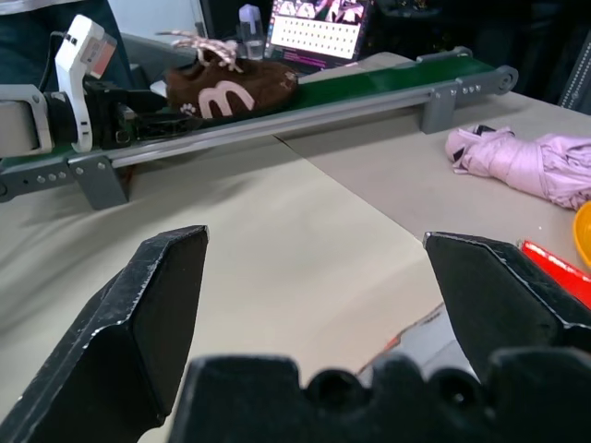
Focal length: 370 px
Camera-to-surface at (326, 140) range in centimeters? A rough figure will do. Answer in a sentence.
The surface at (326, 140) sits about 53 centimeters away.

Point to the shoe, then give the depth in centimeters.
(231, 88), 41 centimeters

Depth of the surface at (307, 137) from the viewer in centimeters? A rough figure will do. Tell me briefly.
53 centimeters, roughly.

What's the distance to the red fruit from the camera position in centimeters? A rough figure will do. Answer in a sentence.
The camera can't see the red fruit from here.

